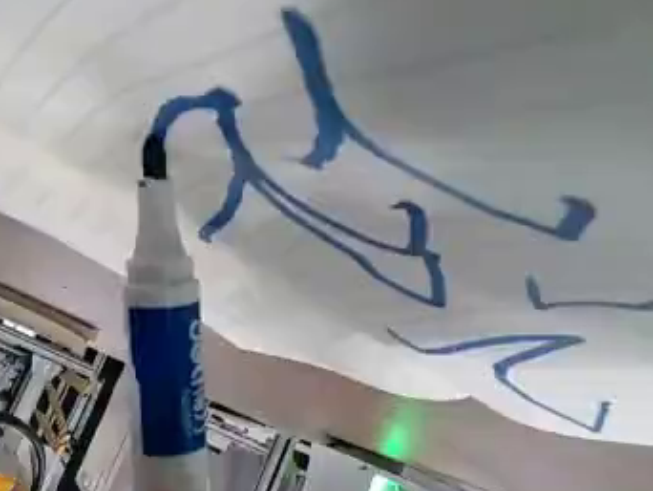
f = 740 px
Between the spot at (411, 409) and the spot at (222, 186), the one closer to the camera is the spot at (222, 186).
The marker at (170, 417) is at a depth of 12.1 cm.
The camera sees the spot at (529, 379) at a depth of 17.9 cm.
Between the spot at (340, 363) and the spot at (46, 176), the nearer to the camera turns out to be the spot at (46, 176).
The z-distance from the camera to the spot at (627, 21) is 6.6 cm.
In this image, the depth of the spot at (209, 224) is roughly 16.3 cm.
